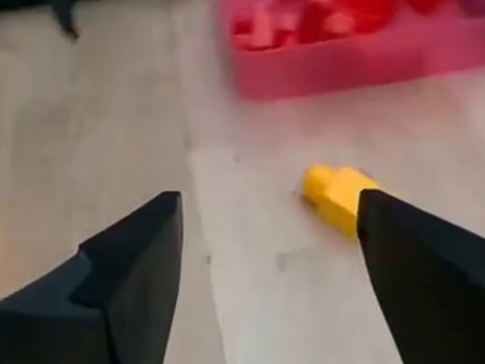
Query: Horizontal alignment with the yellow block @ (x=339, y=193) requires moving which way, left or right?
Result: Right
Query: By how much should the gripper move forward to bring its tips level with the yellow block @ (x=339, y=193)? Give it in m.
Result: 0.196 meters
